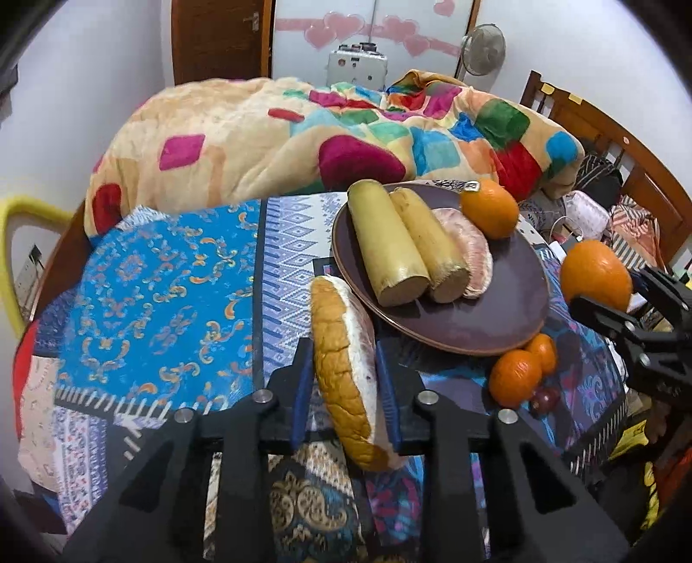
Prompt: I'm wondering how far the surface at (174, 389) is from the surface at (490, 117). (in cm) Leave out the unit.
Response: 82.0

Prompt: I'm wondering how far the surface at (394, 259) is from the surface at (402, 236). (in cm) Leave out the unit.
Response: 2.3

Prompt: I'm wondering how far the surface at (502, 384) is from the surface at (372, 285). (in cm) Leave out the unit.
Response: 10.1

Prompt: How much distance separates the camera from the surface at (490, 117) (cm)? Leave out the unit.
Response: 54.6

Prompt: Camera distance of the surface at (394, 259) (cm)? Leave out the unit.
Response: 15.3

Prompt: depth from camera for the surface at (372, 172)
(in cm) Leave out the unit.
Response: 40.2

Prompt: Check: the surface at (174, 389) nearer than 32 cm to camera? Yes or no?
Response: yes

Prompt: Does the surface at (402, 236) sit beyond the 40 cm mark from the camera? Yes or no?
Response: no

